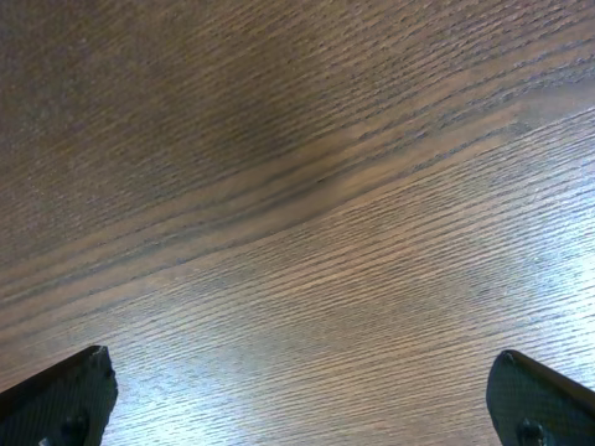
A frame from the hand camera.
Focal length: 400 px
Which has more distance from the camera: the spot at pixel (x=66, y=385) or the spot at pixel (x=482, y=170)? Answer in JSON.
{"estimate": "spot at pixel (x=482, y=170)"}

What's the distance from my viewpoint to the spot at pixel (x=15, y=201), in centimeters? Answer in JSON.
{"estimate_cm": 19.9}

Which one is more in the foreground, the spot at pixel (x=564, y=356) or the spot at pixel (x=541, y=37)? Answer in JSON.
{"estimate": "spot at pixel (x=541, y=37)"}

